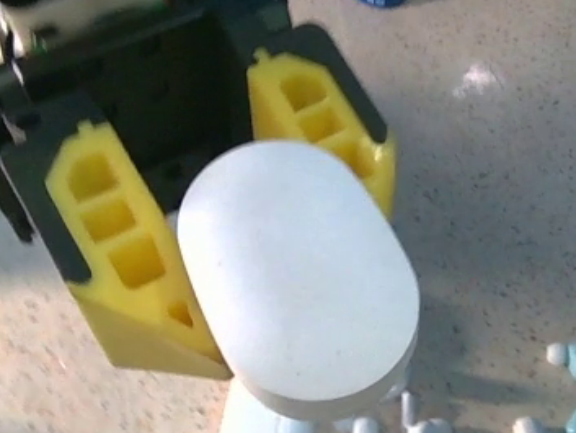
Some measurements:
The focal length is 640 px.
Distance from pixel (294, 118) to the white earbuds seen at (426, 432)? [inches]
about 7.9 in
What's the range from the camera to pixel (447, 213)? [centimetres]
about 39.0 cm
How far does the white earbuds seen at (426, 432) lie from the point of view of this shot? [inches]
about 11.9 in
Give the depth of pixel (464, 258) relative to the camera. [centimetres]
about 37.1 cm
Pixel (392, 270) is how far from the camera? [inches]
about 4.7 in
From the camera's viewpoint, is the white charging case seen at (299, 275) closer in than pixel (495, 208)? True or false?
true
